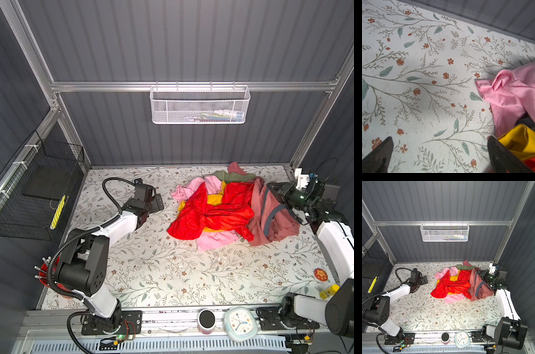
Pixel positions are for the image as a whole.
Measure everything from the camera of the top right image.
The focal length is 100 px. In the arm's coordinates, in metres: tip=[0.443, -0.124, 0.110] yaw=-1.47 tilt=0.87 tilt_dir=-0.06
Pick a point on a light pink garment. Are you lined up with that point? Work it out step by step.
Light pink garment: at (533, 92)
Going straight down, the gripper lands at: (429, 136)
Offset right in the picture ≈ 0.170 m
Offset up in the picture ≈ 0.063 m
Picture right, in the arm's axes = (cos(yaw), sin(yaw)) = (cos(-1.47), sin(-1.47)) = (0.101, -0.995)
Picture up, in the arm's axes = (-sin(yaw), cos(yaw)) = (0.995, 0.101)
Move = offset right · picture right + offset up · picture up = 0.170 · (0.101, -0.995) + 0.063 · (0.995, 0.101) = (0.080, -0.163) m
Target = tip + move = (0.443, -0.124) + (0.080, -0.163) = (0.523, -0.287) m
Distance to move = √(0.080² + (-0.163)²) = 0.182 m
Lined up (within 0.02 m)? 0.182 ≥ 0.02, so no
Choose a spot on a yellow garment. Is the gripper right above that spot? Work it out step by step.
Yellow garment: at (518, 142)
Going straight down, the gripper lands at: (429, 136)
Offset right in the picture ≈ 0.162 m
Offset up in the picture ≈ -0.011 m
Picture right, in the arm's axes = (cos(yaw), sin(yaw)) = (cos(-1.47), sin(-1.47)) = (0.101, -0.995)
Picture up, in the arm's axes = (-sin(yaw), cos(yaw)) = (0.995, 0.101)
Move = offset right · picture right + offset up · picture up = 0.162 · (0.101, -0.995) + (-0.011) · (0.995, 0.101) = (0.005, -0.162) m
Target = tip + move = (0.443, -0.124) + (0.005, -0.162) = (0.448, -0.286) m
Distance to move = √(0.005² + (-0.162)²) = 0.162 m
Lined up (within 0.02 m)? 0.162 ≥ 0.02, so no
